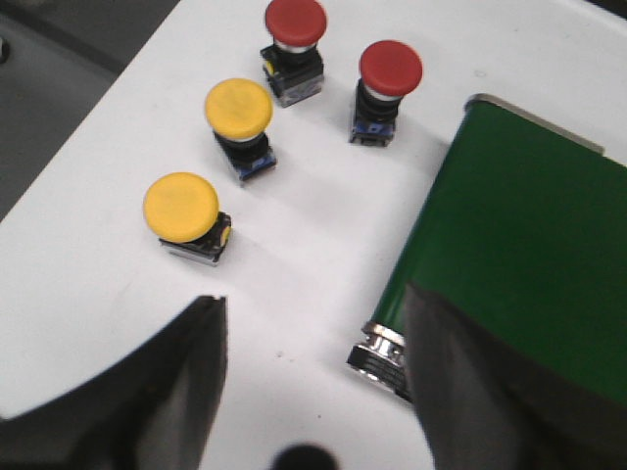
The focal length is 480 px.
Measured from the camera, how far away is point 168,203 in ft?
0.816

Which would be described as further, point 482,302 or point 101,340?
point 101,340

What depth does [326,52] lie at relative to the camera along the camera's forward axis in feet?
1.233

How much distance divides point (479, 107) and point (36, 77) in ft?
4.020

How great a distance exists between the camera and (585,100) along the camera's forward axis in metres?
0.377

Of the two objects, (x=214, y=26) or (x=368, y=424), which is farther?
(x=214, y=26)

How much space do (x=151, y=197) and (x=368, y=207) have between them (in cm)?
15.1

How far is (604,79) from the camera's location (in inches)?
15.17

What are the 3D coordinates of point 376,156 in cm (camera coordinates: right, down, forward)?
(4.5, -4.2, 35.0)

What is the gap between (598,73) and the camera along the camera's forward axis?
1.268 ft

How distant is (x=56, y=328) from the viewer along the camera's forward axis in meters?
0.297

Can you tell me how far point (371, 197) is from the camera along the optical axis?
339mm

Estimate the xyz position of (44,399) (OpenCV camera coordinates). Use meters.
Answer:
(-0.159, 0.109, 0.285)

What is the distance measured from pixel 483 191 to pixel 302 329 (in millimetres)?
140

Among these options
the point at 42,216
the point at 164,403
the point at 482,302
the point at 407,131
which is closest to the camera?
the point at 164,403

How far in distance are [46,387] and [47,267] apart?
0.238 ft

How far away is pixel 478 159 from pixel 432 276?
76 millimetres

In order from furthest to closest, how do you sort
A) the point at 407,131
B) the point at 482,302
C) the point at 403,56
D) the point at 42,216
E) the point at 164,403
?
the point at 407,131, the point at 42,216, the point at 403,56, the point at 482,302, the point at 164,403

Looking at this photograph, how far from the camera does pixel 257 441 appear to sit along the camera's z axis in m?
0.287

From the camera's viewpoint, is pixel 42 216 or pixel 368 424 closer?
pixel 368 424

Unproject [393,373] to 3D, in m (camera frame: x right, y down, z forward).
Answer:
(0.039, 0.079, 0.237)

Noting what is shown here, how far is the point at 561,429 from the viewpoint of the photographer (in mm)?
64

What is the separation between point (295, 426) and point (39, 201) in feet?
0.724
